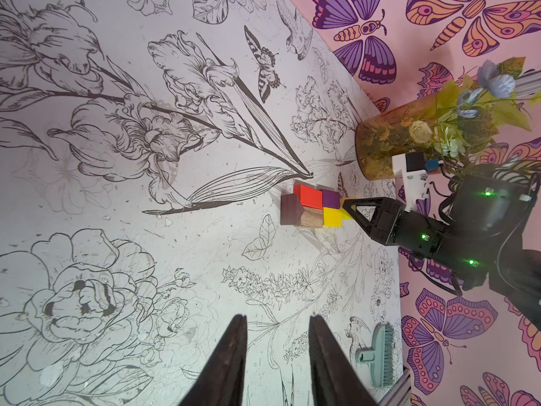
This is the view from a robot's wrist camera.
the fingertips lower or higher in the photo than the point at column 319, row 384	Higher.
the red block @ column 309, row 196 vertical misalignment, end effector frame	7.3 centimetres down.
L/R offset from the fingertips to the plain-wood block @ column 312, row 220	5.1 centimetres right.
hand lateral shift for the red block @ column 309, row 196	4.8 centimetres right.
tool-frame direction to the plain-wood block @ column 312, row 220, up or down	Down.
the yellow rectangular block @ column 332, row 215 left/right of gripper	Right.
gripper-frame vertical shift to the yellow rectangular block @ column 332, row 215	12.1 centimetres down.
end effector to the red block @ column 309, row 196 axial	26.6 centimetres.
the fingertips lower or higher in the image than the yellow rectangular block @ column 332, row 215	Lower.
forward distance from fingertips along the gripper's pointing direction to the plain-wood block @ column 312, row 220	24.9 centimetres.
